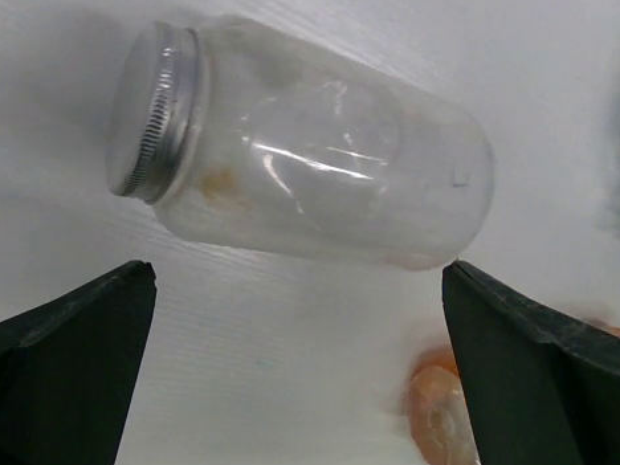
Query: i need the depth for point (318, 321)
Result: 10 in
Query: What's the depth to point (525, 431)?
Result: 4 in
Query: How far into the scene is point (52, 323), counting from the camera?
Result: 4 in
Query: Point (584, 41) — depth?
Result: 10 in
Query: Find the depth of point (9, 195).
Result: 7 in
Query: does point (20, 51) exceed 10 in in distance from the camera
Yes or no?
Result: No
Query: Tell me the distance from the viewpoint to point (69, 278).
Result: 8 in
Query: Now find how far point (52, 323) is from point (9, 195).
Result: 4 in
